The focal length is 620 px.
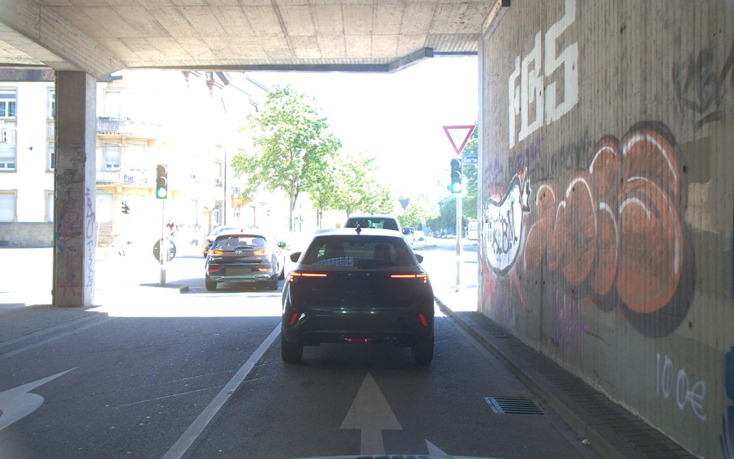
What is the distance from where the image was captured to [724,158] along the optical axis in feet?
12.5

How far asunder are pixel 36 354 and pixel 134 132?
38.0 metres

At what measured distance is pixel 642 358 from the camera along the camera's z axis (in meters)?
4.91

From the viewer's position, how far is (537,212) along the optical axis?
7.80 m

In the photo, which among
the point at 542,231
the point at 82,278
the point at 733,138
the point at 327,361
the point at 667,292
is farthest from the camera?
the point at 82,278

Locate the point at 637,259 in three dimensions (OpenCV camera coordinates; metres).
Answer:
(2.16, 0.26, 5.03)

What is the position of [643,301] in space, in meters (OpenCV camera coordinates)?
(2.16, 0.58, 4.93)

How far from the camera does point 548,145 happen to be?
7358 millimetres

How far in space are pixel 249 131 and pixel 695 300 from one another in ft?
168

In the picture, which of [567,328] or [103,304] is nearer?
[567,328]

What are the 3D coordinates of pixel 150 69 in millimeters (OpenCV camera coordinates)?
(-4730, -3156, 13119)

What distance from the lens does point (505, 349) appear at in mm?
7705

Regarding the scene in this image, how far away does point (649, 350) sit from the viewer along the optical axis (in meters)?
4.80

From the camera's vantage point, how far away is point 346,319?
255 inches

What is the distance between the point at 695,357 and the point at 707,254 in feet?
2.27

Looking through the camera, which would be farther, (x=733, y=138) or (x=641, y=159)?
(x=641, y=159)

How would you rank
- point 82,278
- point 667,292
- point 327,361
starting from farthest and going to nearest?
1. point 82,278
2. point 327,361
3. point 667,292

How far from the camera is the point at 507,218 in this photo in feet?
31.1

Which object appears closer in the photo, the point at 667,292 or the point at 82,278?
the point at 667,292

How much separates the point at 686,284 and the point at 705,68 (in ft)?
4.55

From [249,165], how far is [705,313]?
4914 centimetres

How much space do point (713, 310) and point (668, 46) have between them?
1874 millimetres

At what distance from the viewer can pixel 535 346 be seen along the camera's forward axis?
7.83m
